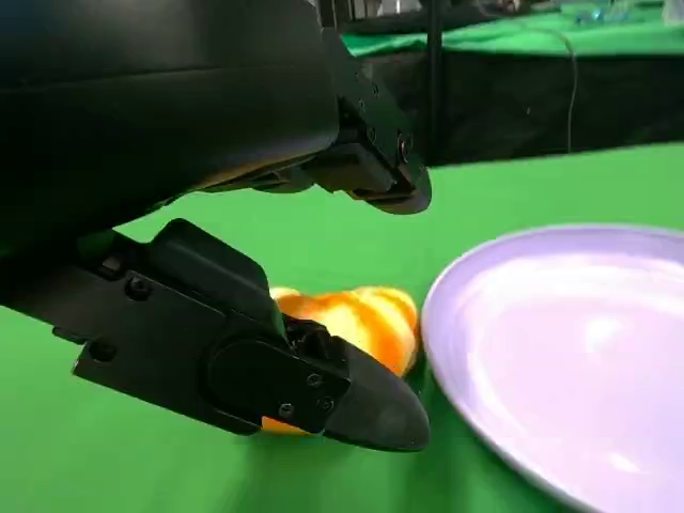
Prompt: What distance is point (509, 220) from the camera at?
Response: 349 millimeters

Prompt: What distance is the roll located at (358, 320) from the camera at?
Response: 189 millimeters

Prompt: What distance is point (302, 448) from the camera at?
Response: 185 millimeters

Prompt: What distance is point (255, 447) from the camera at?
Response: 189 millimeters

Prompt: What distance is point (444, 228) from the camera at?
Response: 352 millimeters

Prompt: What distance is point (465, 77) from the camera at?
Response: 743 millimeters

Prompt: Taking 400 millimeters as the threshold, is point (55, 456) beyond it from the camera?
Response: nope

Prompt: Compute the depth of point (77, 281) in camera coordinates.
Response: 72 millimeters

